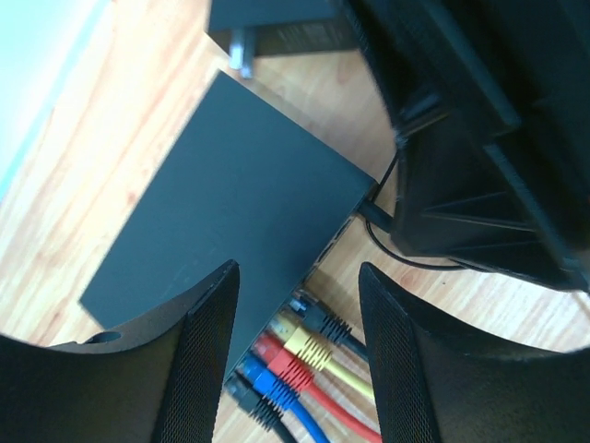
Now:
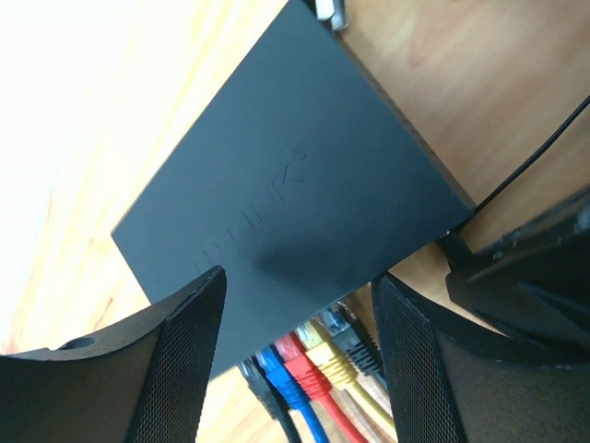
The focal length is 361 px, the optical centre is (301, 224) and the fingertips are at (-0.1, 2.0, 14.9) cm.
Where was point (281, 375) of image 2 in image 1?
[266, 378]
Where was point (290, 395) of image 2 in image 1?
[279, 396]
